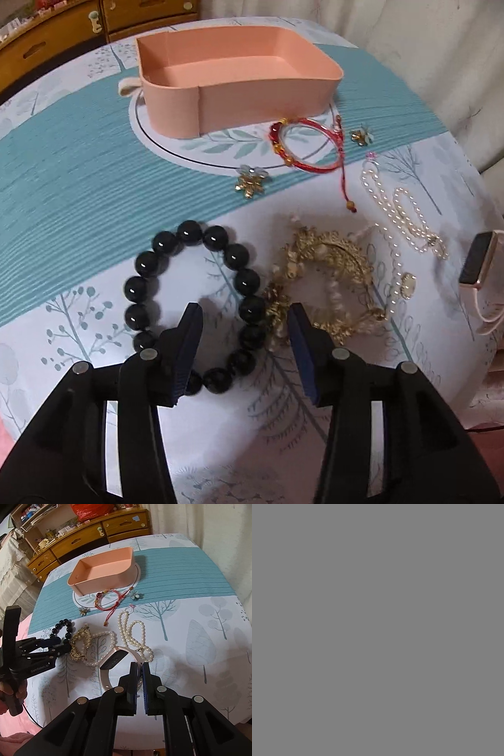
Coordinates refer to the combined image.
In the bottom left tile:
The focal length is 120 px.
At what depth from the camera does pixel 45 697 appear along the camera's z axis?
222mm

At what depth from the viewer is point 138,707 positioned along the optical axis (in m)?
0.171

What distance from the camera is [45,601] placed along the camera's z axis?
14.72 inches

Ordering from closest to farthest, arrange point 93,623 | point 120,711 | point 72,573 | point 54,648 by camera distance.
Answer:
point 120,711
point 54,648
point 93,623
point 72,573

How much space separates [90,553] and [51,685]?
50.7 centimetres

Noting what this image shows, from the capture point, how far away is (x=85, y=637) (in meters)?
0.252

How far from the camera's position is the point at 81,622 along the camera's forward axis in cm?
27.3

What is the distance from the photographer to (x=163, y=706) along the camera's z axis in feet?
0.200

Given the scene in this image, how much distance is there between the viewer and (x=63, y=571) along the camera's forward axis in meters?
0.429

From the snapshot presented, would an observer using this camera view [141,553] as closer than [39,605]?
Yes

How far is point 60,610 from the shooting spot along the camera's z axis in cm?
31.8

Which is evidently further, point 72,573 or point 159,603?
point 72,573

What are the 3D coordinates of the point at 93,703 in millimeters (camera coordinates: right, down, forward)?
(-23, 49, 67)

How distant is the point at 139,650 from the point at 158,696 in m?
0.140

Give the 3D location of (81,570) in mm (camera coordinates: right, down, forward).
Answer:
(-150, -196, 337)

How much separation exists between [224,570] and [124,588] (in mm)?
304

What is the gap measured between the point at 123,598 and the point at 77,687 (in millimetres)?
220
